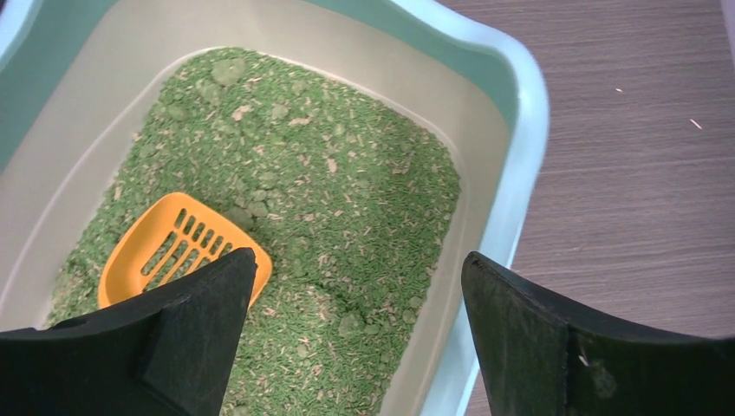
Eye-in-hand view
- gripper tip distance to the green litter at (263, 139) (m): 0.207
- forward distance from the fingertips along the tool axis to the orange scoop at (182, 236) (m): 0.092
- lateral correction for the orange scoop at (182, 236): left
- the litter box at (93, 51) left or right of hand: left
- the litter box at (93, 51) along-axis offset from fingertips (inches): 7.2
